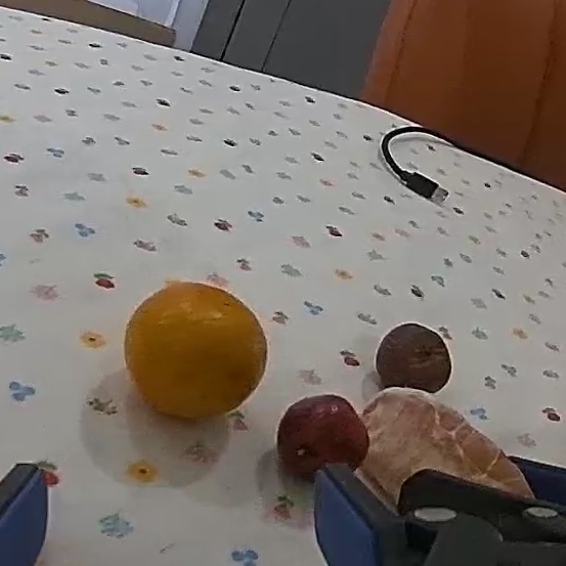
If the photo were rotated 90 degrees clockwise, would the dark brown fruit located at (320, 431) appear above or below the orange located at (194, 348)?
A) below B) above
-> A)
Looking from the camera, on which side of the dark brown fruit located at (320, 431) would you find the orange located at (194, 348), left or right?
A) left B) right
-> A)
